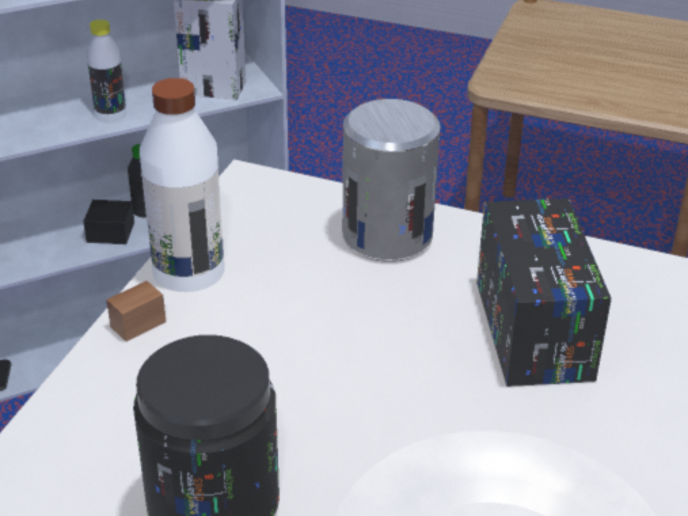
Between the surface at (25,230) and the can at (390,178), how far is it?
132.0 cm.

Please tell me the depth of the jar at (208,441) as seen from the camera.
66.0 cm.

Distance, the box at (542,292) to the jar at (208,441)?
25.9 cm.

